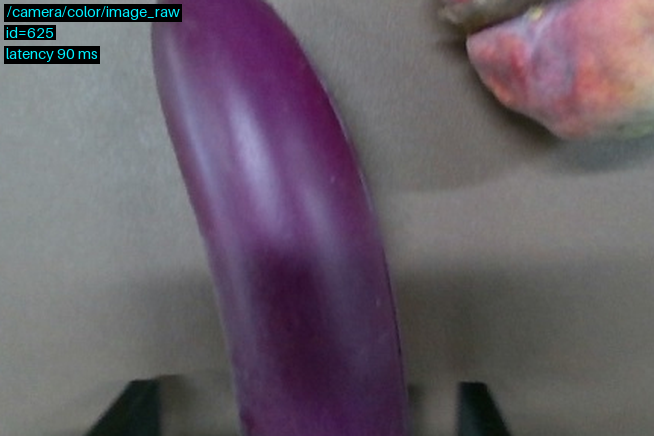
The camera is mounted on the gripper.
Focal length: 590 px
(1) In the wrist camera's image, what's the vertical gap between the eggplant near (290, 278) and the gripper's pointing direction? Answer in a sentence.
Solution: To line the gripper up with the eggplant near (290, 278) in its own frame, it must move 0.046 m up.
